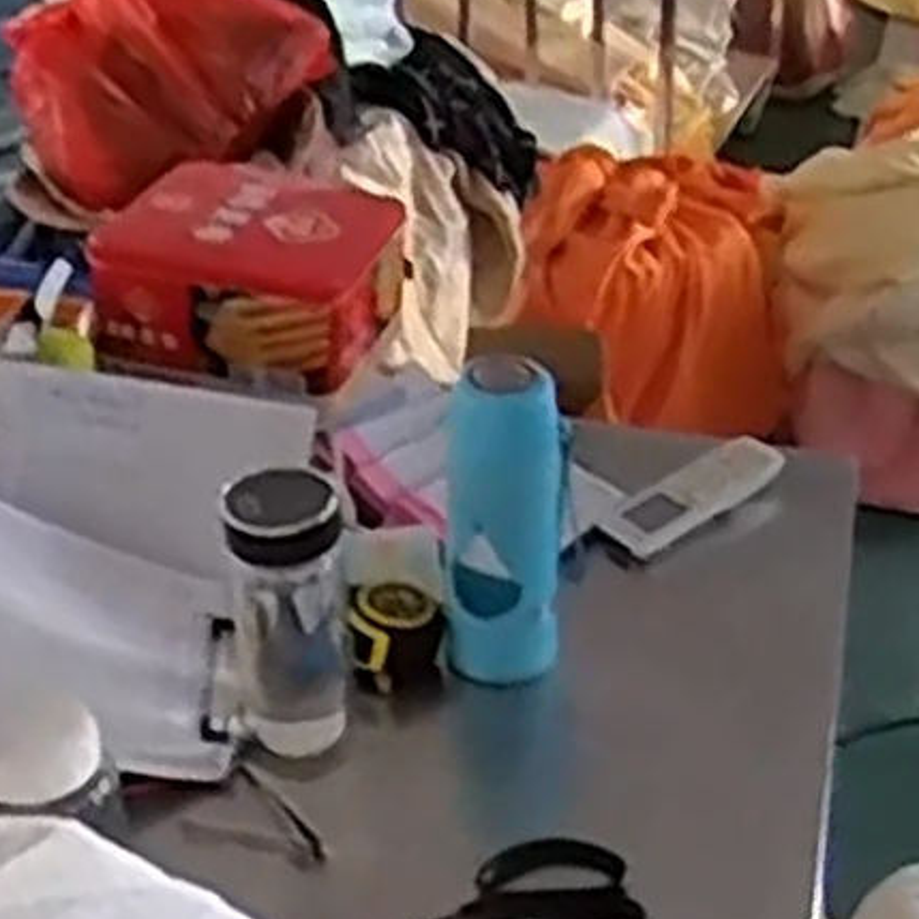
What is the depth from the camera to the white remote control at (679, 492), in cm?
121.4
